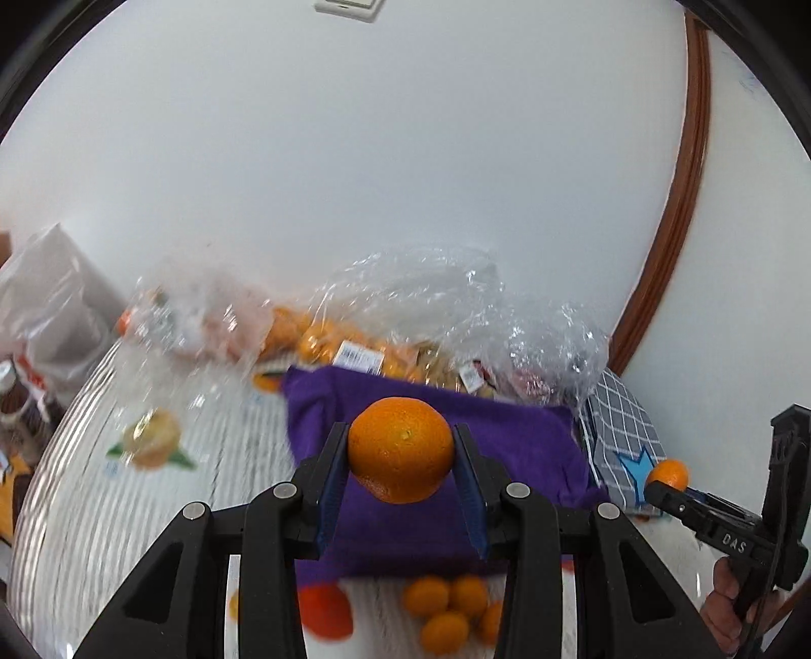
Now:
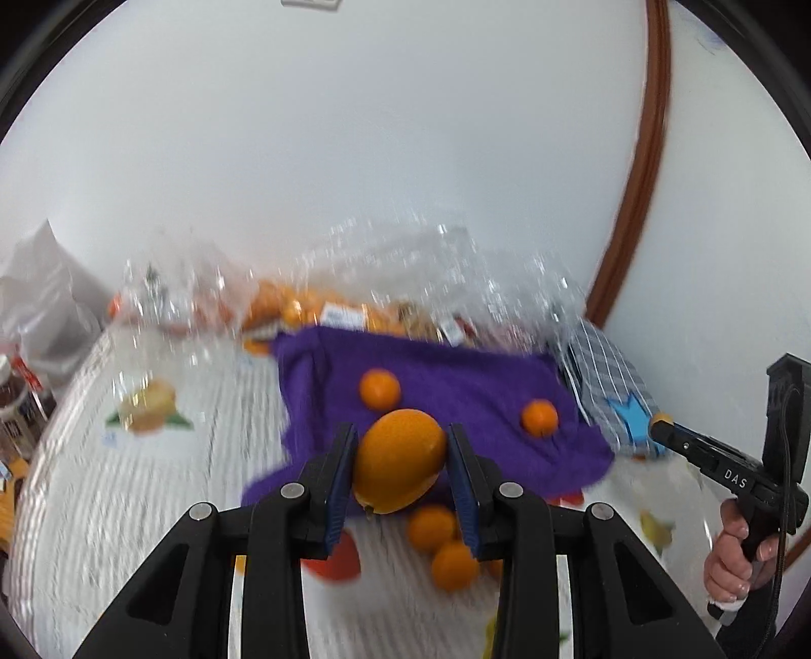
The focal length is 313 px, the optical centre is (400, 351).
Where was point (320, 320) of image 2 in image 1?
[334, 359]
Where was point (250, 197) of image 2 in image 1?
[271, 218]
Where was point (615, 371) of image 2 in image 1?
[630, 426]
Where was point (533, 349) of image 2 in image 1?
[551, 401]
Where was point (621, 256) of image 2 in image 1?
[647, 301]
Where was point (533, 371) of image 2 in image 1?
[548, 424]
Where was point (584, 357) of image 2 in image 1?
[601, 411]
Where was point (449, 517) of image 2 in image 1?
[445, 587]
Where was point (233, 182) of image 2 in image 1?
[255, 200]
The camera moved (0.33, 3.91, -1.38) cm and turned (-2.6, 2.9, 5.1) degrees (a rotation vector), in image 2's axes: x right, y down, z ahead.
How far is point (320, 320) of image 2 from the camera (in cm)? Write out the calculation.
In image 1: (334, 359)
Lens distortion: small
Corrected for the turn = (334, 359) rotated by (2.6, -2.9, -5.1) degrees = (318, 351)
Disparity in y = 351 - 320 = 31 px
Pixels from centre = 351 - 351 = 0 px
Depth = (focal length × move down - pixels from centre × move ahead) / disparity = (313 × 3.91 - 0 × (-1.38)) / 31 = (1223.83 - 0) / 31 = 1223.83 / 31 = 39.5 cm
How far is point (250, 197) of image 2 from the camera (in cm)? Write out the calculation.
In image 1: (271, 218)
Lens distortion: too large to triangulate
Depth ≈ 37.5 cm
